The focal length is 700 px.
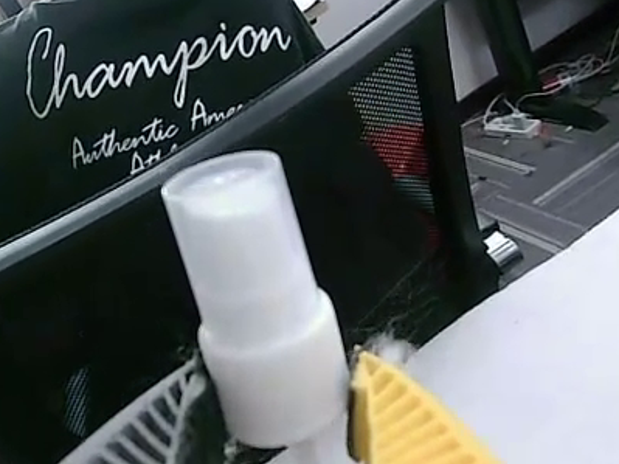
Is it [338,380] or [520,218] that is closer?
[338,380]

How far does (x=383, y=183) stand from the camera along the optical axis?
21.45 inches

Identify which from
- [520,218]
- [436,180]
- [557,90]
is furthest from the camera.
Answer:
[557,90]

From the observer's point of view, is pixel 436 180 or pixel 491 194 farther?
pixel 491 194

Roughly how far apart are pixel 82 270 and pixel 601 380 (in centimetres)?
30.0

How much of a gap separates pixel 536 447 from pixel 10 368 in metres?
0.337

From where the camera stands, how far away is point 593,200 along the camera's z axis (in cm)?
162.1

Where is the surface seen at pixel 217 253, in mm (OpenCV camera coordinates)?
(-15, 3, 111)

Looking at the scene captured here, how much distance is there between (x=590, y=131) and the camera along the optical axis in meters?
1.853

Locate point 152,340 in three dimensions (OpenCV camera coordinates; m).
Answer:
(-0.115, 0.080, 0.507)

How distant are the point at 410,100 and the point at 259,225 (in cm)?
41.8

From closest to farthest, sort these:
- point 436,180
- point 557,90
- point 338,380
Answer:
point 338,380, point 436,180, point 557,90

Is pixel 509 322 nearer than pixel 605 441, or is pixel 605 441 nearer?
pixel 605 441

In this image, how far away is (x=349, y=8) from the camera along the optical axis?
195.7cm

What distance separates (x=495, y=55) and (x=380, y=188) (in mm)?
1640

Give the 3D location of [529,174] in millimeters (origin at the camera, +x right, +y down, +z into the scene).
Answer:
(560, -146, 1812)

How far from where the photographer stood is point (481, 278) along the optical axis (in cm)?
66.2

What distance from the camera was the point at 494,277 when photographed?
0.678 metres

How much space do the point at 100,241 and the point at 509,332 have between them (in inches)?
9.80

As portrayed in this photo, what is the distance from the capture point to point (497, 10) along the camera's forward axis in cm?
194.8

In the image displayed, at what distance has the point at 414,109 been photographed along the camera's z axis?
0.520 meters

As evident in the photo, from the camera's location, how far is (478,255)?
0.652 m

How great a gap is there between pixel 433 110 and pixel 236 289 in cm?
44.1
